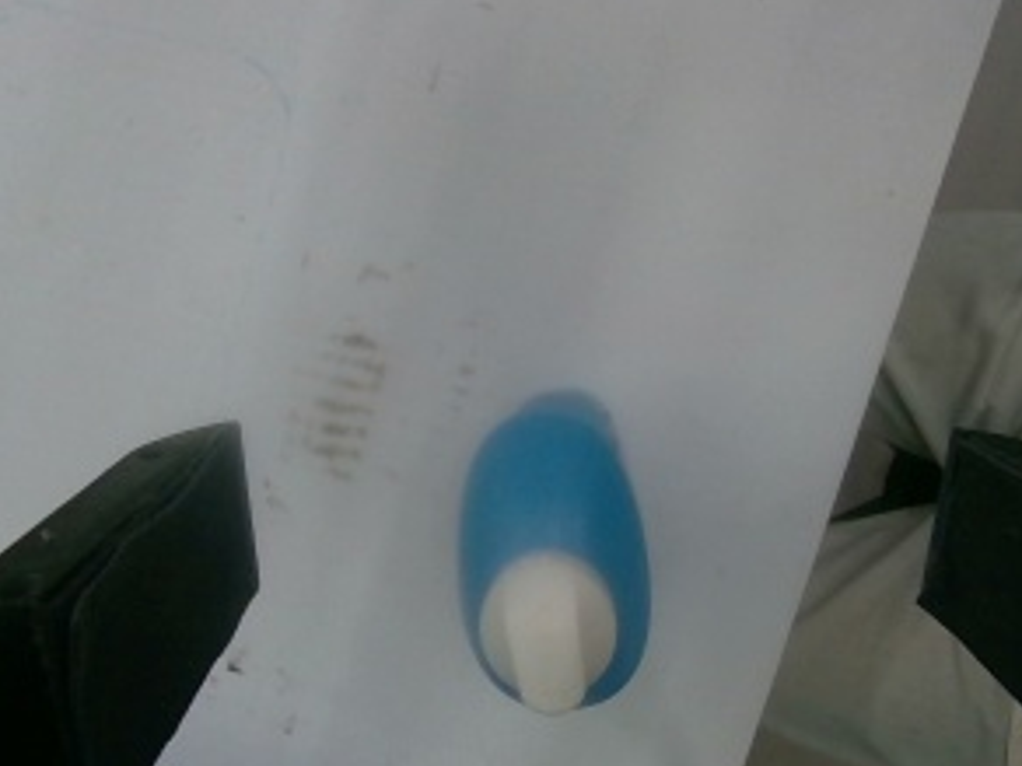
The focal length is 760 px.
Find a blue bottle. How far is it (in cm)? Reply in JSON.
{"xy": [554, 571], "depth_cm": 18.3}
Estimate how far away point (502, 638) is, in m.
0.182
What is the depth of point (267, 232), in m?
0.372
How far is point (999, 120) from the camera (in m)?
0.960
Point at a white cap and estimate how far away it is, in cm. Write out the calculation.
Position in the image: (551, 627)
Opposite edges: (500, 678), (601, 577)
Size in pixels = √((601 − 500)² + (678 − 577)²) = 143 px
Physical size ≈ 3.4 cm
Depth = focal length × physical size ÷ size in pixels = 760 × 3.4 ÷ 143 = 18.1 cm
